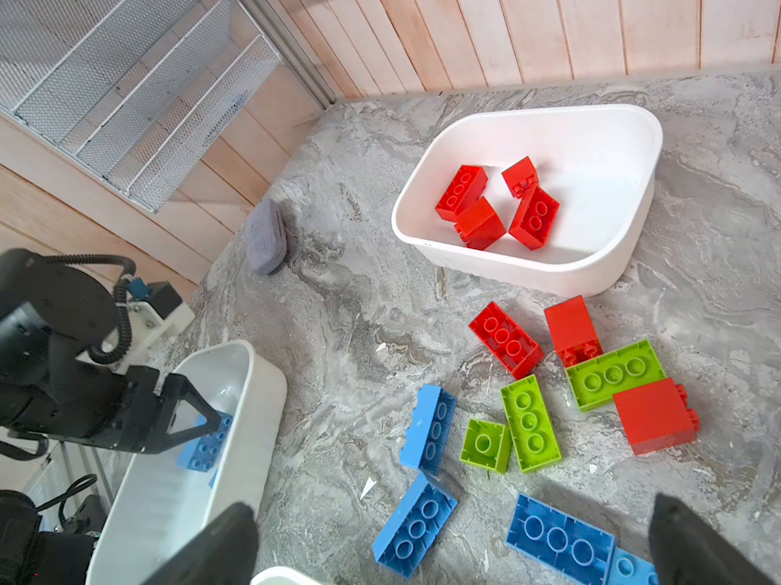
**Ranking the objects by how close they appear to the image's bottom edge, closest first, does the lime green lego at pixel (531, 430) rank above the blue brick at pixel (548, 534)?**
no

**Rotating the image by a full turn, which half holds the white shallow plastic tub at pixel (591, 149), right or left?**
right

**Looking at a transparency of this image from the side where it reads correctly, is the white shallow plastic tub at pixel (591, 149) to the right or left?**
right

